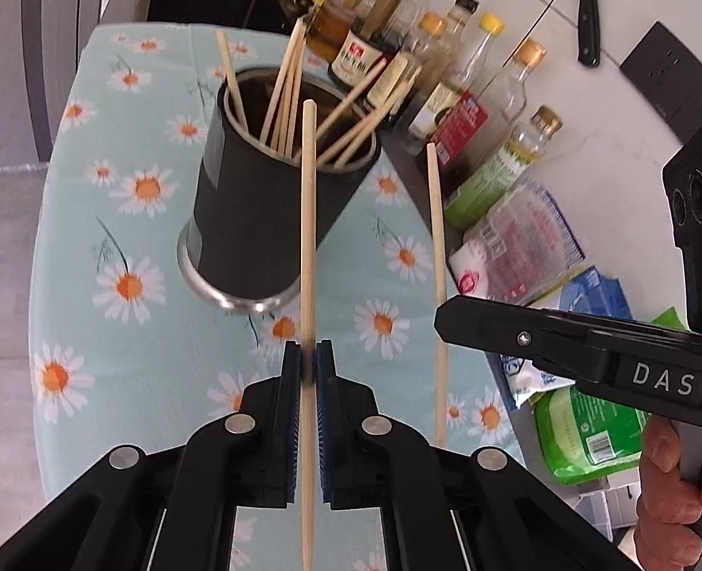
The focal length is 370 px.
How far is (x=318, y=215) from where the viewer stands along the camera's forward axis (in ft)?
0.72

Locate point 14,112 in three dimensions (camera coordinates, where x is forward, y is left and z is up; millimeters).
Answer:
(793, 1170, 596)

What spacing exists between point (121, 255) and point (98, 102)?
0.744 feet

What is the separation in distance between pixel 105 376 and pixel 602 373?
0.949ft

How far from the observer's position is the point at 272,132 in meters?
0.24

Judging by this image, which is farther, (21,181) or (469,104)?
(21,181)

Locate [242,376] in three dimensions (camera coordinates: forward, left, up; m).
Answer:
(0.278, 0.083, -0.072)

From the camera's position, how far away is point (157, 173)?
0.33 meters

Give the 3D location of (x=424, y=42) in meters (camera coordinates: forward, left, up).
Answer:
(0.420, -0.109, 0.324)

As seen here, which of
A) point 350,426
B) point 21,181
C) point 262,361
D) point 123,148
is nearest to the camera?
point 350,426

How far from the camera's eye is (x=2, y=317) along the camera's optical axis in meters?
0.82

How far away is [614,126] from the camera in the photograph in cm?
32.2

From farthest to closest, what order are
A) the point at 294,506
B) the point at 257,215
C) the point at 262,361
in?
the point at 262,361, the point at 294,506, the point at 257,215

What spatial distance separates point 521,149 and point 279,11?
66.6cm

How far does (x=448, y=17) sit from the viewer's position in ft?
1.38

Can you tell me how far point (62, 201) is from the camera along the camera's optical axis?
0.860 feet

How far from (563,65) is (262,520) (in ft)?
1.87

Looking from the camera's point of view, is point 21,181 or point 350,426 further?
point 21,181

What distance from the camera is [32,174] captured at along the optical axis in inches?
41.40

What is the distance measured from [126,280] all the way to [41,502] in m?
1.06

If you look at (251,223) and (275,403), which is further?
(251,223)

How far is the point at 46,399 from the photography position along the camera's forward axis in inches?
7.58

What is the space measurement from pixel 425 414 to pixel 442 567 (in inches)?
12.01
